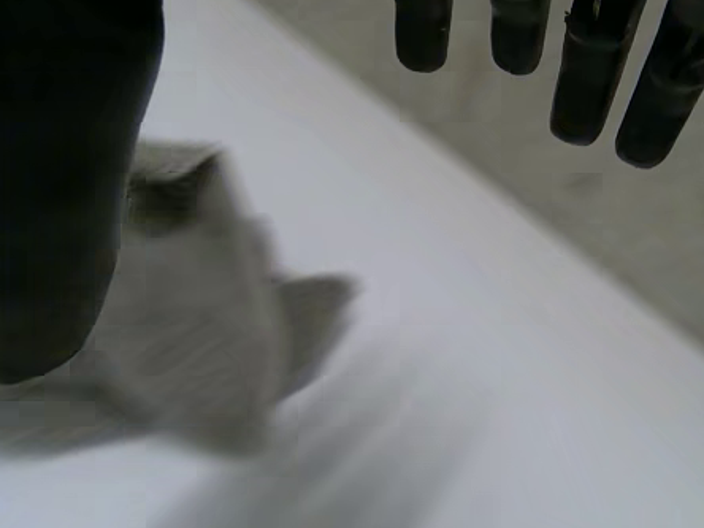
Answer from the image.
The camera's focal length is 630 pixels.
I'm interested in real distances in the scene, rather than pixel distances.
[request] Measure the straight-line distance from the point at column 516, row 473 to the point at column 432, row 237. Roughly is fine.
[reply] 254 millimetres.
[request] What's the depth of the point at column 233, row 11 in this frame? Roughly is fine.
[reply] 802 millimetres.
[request] Which is further into the scene, the point at column 359, row 256 or the point at column 516, row 473?
[reply] The point at column 359, row 256.
[request] Less than 740 millimetres from the camera: is that where the point at column 211, row 509 is?
[reply] Yes.
[request] Which one is more distant from the lens: the point at column 432, row 237 or the point at column 397, row 398?
[reply] The point at column 432, row 237.
[request] Taking depth into account, what's the distance between the point at column 211, row 509 and the point at column 359, row 256? Roughly is fine.
[reply] 260 millimetres.
